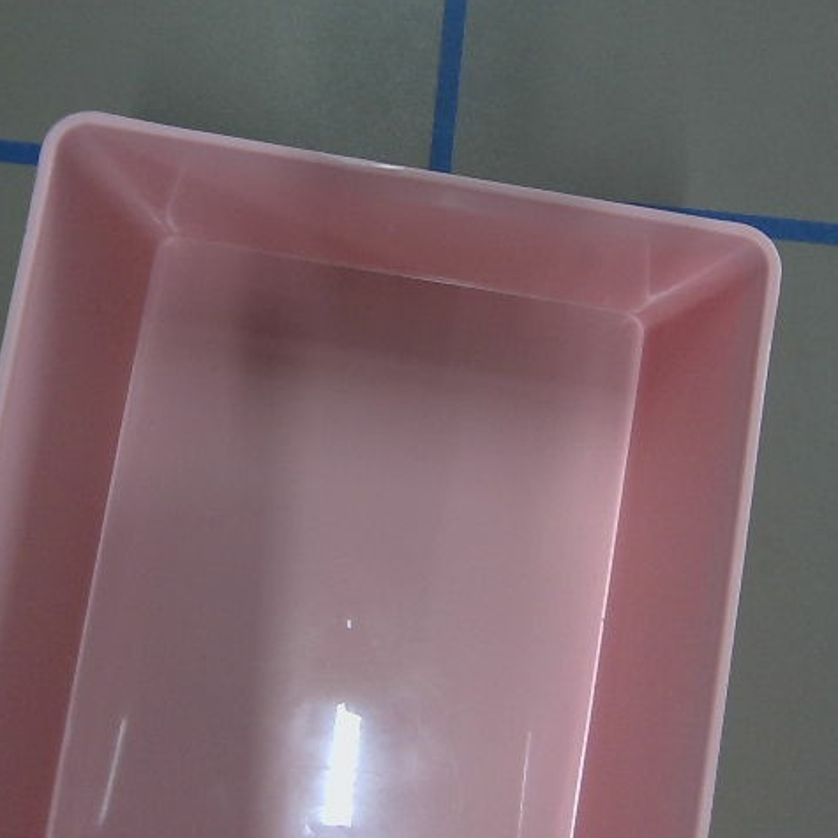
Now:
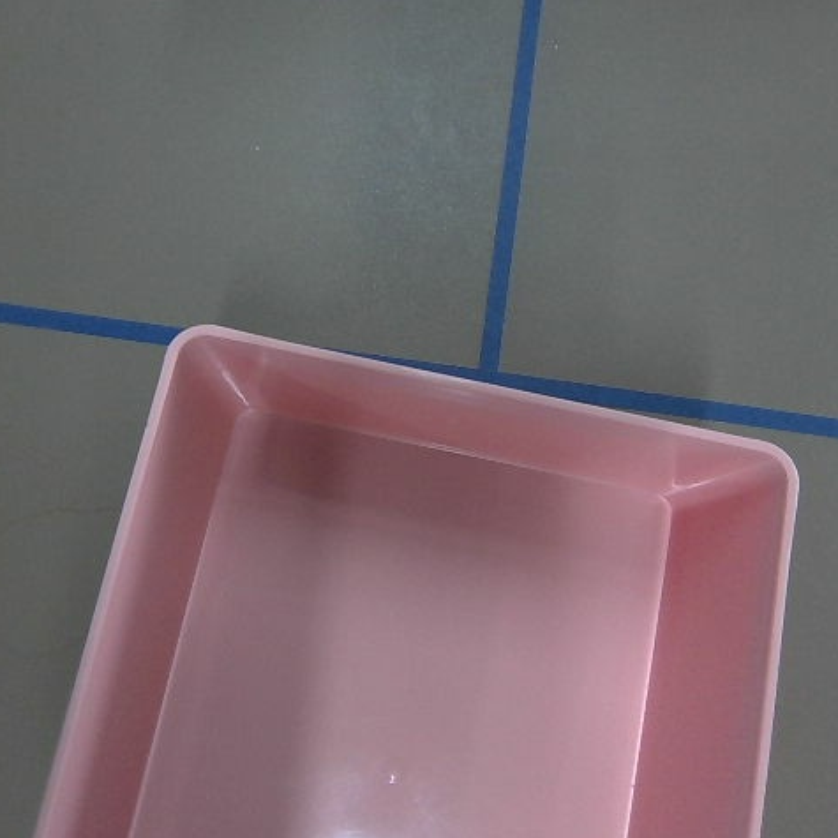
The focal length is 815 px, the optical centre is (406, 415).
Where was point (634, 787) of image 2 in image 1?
[605, 621]
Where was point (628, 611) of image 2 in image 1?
[598, 440]
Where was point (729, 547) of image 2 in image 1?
[704, 357]
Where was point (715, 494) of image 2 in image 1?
[690, 303]
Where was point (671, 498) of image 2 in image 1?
[643, 314]
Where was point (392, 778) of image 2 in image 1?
[348, 623]
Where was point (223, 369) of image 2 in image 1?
[124, 177]
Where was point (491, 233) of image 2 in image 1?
[438, 24]
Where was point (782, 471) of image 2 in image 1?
[762, 258]
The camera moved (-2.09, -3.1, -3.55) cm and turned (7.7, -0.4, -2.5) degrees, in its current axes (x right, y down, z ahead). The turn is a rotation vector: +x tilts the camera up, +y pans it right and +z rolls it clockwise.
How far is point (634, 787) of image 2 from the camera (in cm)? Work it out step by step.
Match in image 1: (605, 621)
Lens distortion: small
Without the rotation = (605, 621) rotated by (-7.7, 0.4, 2.5) degrees = (608, 752)
Disparity in y = 752 − 787 = -35 px
Pixels from centre = 752 − 415 = 337 px
Depth = (focal length × move down − pixels from centre × move ahead) / disparity = (815 × (-3.1) − 337 × (-3.55)) / (-35) = (-2526.5 − (-1196.35)) / (-35) = -1330.15 / (-35) = 38.0 cm
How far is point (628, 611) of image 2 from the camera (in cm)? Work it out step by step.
Match in image 1: (598, 440)
Lens distortion: small
Without the rotation = (598, 440) rotated by (-7.7, 0.4, 2.5) degrees = (603, 560)
Disparity in y = 560 − 611 = -51 px
Pixels from centre = 560 − 415 = 145 px
Depth = (focal length × move down − pixels from centre × move ahead) / disparity = (815 × (-3.1) − 145 × (-3.55)) / (-51) = (-2526.5 − (-514.75)) / (-51) = -2011.75 / (-51) = 39.4 cm
